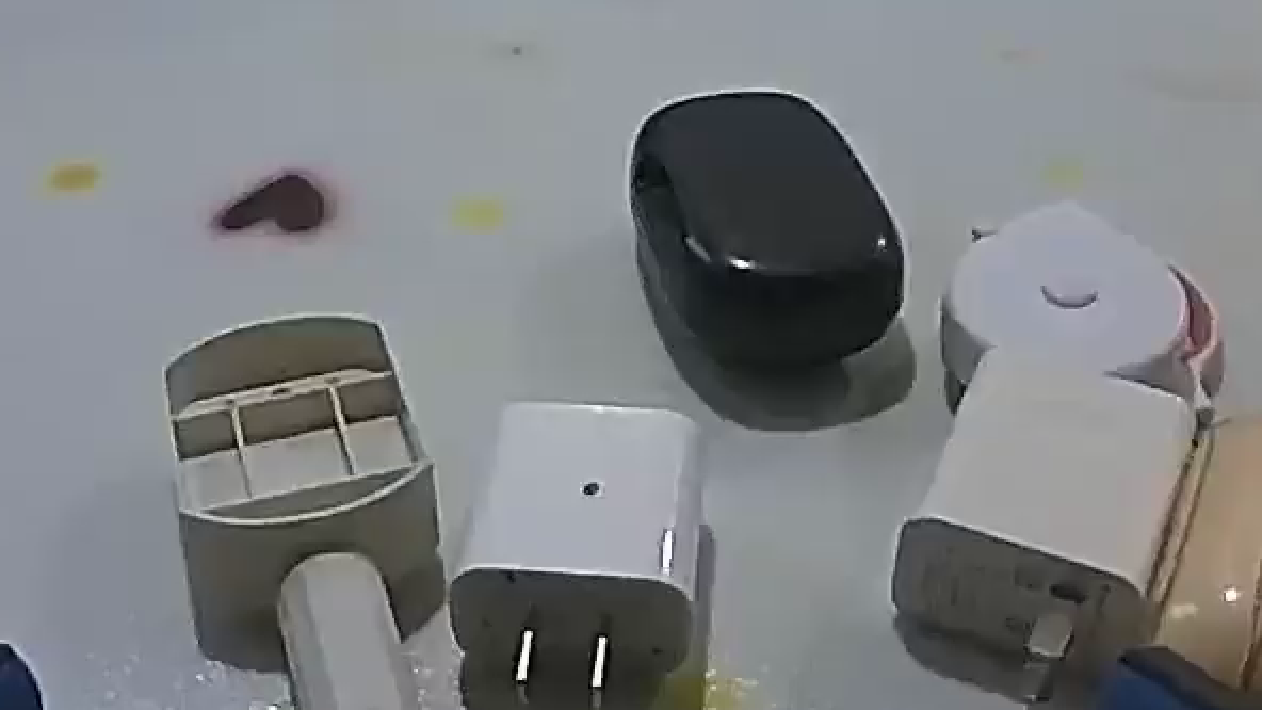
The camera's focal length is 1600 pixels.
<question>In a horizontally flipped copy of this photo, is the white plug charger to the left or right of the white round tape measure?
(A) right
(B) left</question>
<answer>A</answer>
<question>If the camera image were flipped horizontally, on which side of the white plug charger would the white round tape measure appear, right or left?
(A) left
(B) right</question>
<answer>A</answer>
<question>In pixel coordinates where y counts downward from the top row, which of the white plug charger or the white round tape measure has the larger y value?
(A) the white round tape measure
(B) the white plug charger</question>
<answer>B</answer>
